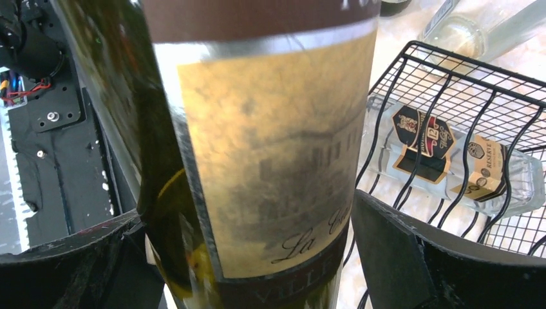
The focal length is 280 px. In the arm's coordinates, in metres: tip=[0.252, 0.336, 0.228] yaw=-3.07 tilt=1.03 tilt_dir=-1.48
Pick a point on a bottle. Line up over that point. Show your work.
Bottle: pixel (234, 131)
Where the gripper would land: (265, 194)
Error right in the picture ≈ -0.002 m
Error up in the picture ≈ 0.010 m
Picture right, in the arm's axes = (cos(yaw), sin(yaw)) = (cos(-3.07), sin(-3.07)) = (-0.997, -0.072)
Picture up, in the arm's axes = (-sin(yaw), cos(yaw)) = (0.072, -0.997)
Move = error right × picture right + error up × picture up = -0.002 × (-0.997, -0.072) + 0.010 × (0.072, -0.997) = (0.003, -0.010) m
New position = tip + move = (0.252, 0.336) + (0.003, -0.010) = (0.255, 0.326) m
Distance to move = √(0.003² + (-0.010)²) = 0.010 m
Lined up before moving (within 0.02 m)? 0.010 < 0.02, so yes
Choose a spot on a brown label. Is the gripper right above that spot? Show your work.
Brown label: pixel (486, 187)
Where the gripper would land: (265, 194)
Error right in the picture ≈ 0.212 m
Error up in the picture ≈ 0.010 m
Picture right, in the arm's axes = (cos(yaw), sin(yaw)) = (cos(-3.07), sin(-3.07)) = (-0.997, -0.072)
Picture up, in the arm's axes = (-sin(yaw), cos(yaw)) = (0.072, -0.997)
Move = error right × picture right + error up × picture up = 0.212 × (-0.997, -0.072) + 0.010 × (0.072, -0.997) = (-0.211, -0.025) m
New position = tip + move = (0.252, 0.336) + (-0.211, -0.025) = (0.041, 0.311) m
Distance to move = √((-0.211)² + (-0.025)²) = 0.212 m
Lined up (within 0.02 m)? 0.212 ≥ 0.02, so no
